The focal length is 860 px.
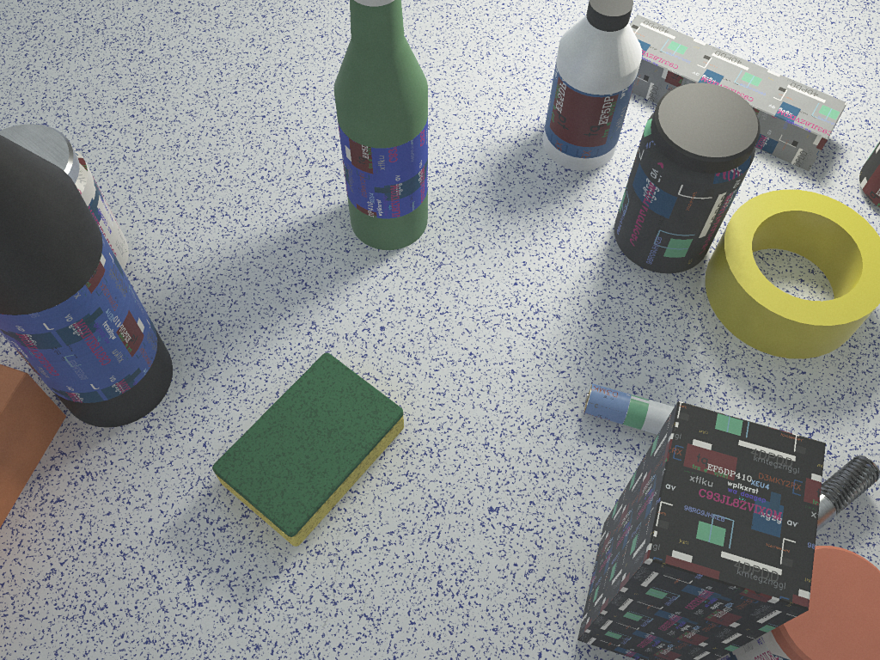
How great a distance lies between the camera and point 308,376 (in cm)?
57.1

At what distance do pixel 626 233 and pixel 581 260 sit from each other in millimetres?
41

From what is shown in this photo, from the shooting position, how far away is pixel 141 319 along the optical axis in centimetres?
53.6

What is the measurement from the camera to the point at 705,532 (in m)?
0.360

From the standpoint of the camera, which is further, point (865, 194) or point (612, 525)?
point (865, 194)

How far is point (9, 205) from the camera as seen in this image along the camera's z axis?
0.405 m

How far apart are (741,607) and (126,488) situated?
384 millimetres

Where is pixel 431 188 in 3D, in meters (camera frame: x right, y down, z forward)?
(-0.006, -0.112, 0.685)

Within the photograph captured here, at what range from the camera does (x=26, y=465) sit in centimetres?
55.5

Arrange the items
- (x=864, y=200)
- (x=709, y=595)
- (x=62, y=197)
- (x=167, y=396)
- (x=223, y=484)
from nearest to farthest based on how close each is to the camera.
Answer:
(x=709, y=595) < (x=62, y=197) < (x=223, y=484) < (x=167, y=396) < (x=864, y=200)

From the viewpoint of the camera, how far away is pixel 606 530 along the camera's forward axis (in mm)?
529

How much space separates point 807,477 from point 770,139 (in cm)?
40.3

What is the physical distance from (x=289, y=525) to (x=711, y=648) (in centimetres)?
24.8

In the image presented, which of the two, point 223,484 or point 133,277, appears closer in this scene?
point 223,484

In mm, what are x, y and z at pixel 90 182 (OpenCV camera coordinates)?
(-231, -97, 571)

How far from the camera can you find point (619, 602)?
42.1cm

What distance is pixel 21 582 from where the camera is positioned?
0.531m
